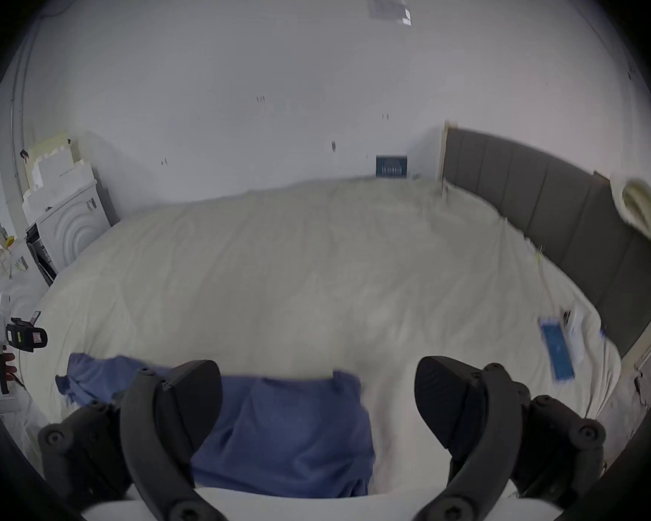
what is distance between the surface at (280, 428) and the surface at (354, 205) 686 mm
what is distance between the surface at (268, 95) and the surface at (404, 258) 977 mm
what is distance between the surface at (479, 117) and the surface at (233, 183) 1496 mm
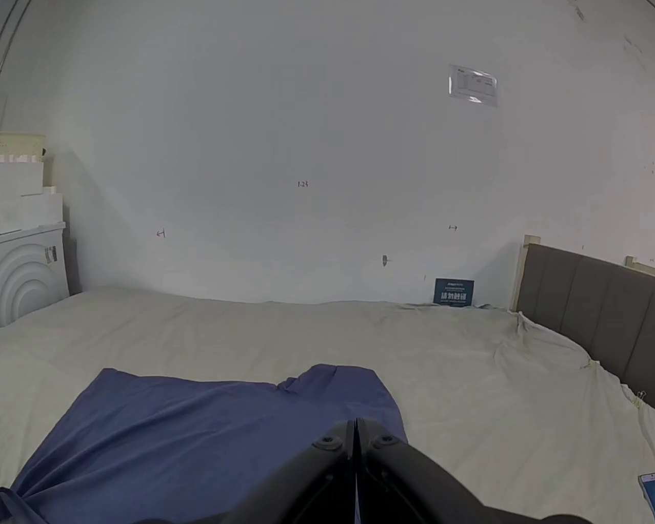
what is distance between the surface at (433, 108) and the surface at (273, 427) 1209 mm
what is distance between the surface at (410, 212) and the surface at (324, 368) 771 mm
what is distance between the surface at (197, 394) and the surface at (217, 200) 854 mm
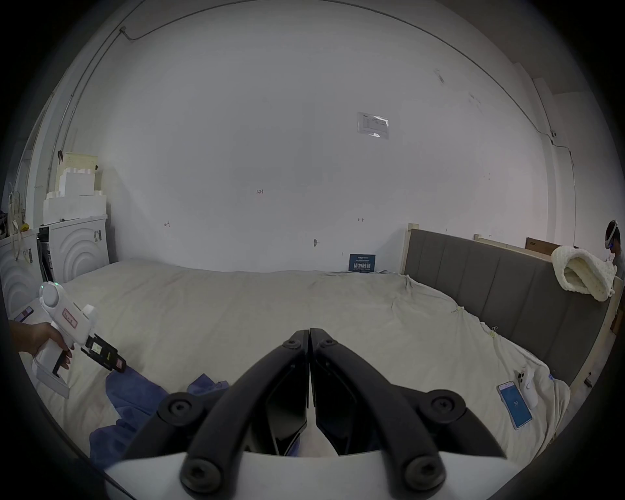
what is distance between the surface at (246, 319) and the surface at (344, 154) 1009 mm
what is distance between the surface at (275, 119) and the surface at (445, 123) 1324 mm
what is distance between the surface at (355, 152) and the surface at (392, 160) 260 mm
